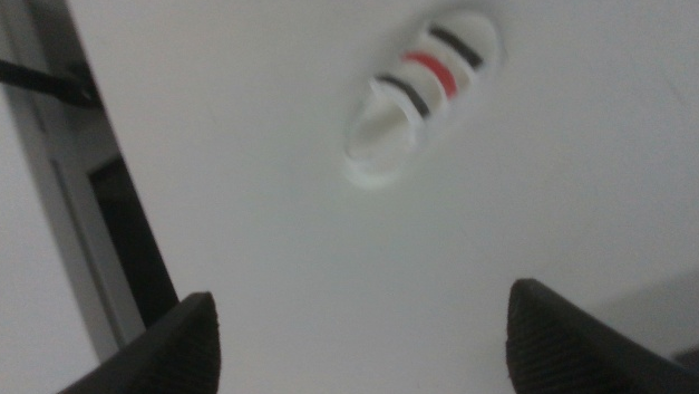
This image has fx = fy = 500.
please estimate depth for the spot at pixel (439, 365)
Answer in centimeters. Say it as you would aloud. thirty-one centimetres
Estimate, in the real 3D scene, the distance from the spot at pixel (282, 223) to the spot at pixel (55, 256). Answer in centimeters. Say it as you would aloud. twenty centimetres
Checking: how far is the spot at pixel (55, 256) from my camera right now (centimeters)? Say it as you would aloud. forty-one centimetres
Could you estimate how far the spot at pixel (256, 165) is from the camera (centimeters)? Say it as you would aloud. thirty-six centimetres
